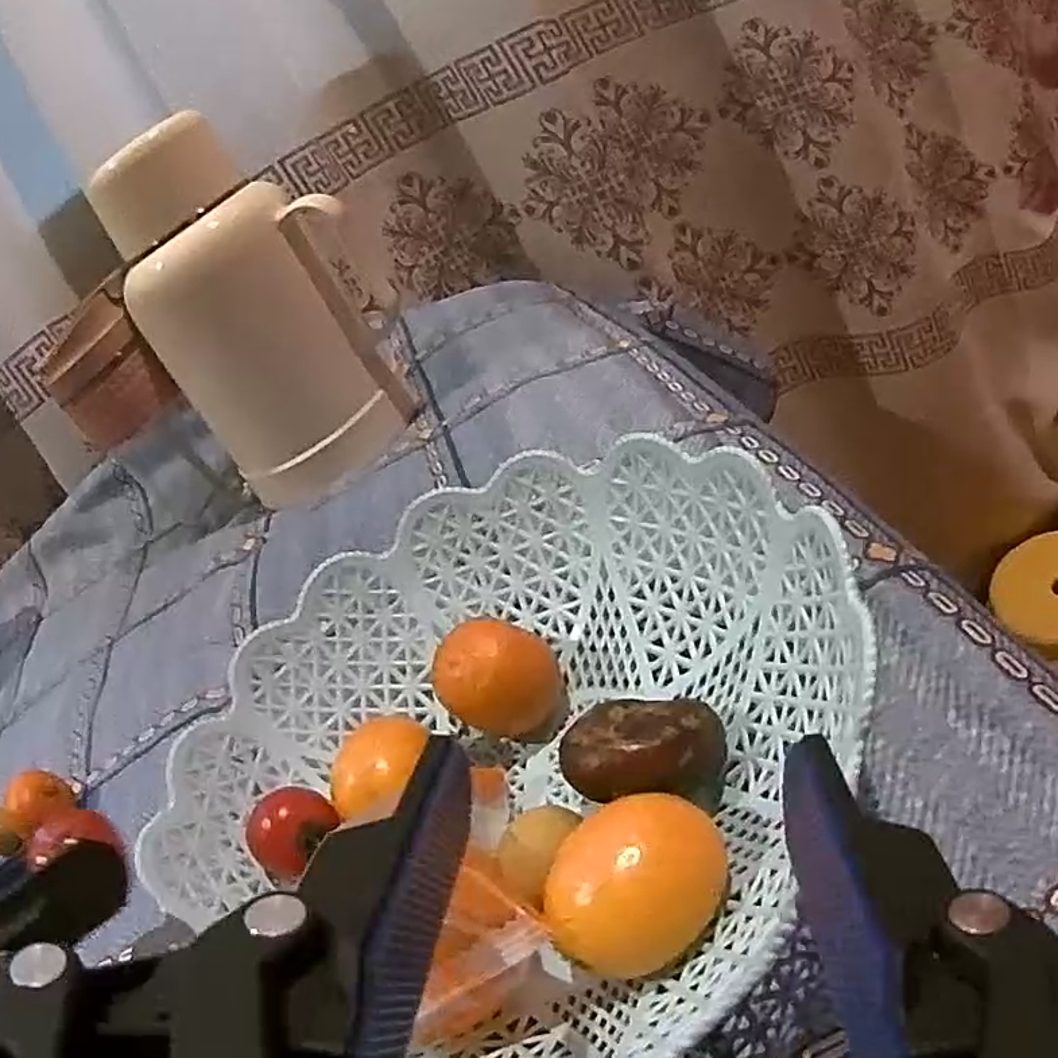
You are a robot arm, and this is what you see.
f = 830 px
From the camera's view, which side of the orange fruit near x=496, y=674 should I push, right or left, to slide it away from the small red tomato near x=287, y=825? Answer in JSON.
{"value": "left"}
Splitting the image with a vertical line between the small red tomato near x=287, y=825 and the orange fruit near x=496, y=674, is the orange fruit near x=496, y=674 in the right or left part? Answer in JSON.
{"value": "right"}
